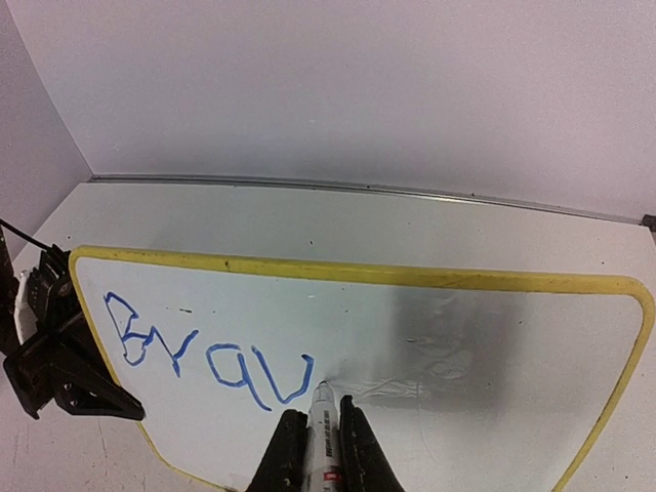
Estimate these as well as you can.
- Of pixel (127, 380) and pixel (584, 324), which is a longer way from the camera? Return JSON.
- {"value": "pixel (127, 380)"}
- Of pixel (71, 81) and pixel (446, 387), which is a longer way from the camera? Return JSON.
- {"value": "pixel (71, 81)"}
- Of pixel (408, 473) and pixel (592, 98), which is a longer way from the camera? Return JSON.
- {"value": "pixel (592, 98)"}
- Depth estimate for pixel (453, 257), please. (in cm) Return JSON.
- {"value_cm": 39}
- Compute the norm of the vector from pixel (592, 98) to pixel (408, 473). (in cm) Return JSON.
- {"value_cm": 42}
- Next, the distance between pixel (71, 81) and pixel (446, 387). (in cm) Return JSON.
- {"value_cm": 80}
- Can you estimate how far pixel (584, 324) is from pixel (127, 380) in cm? Return JSON.
- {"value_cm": 26}
